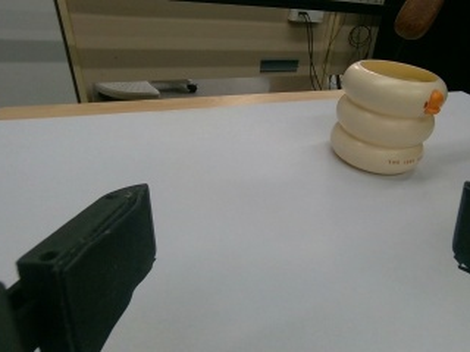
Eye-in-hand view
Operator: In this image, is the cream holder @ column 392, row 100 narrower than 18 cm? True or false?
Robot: true
